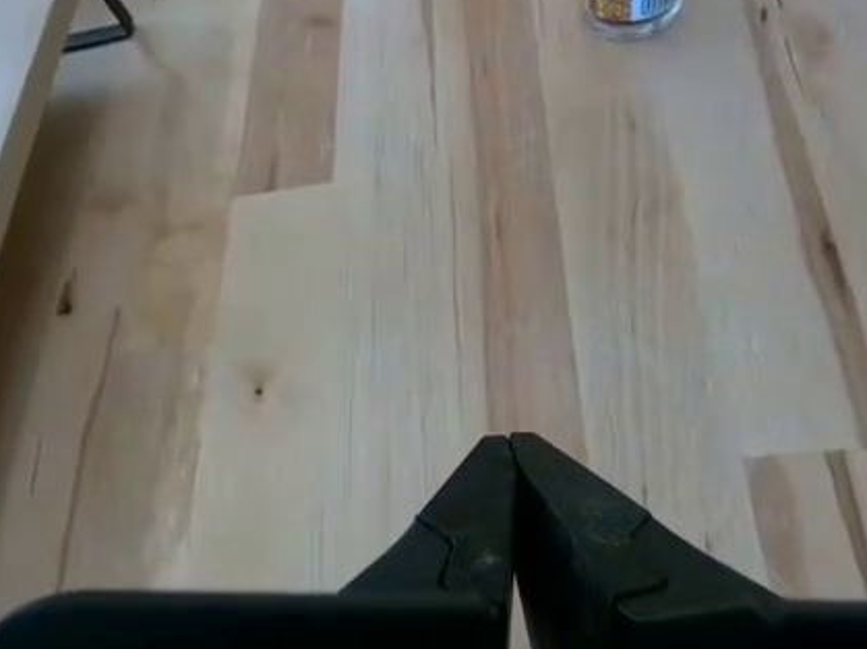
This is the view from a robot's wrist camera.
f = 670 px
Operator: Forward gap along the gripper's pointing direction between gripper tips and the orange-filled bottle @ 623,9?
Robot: Estimated 0.192 m.
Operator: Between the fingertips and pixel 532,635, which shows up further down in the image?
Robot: Pixel 532,635 is further down in the image.
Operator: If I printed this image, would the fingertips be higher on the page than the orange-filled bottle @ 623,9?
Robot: No.
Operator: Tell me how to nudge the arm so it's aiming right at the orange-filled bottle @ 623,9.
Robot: About 0.060 m right and 0.091 m up.
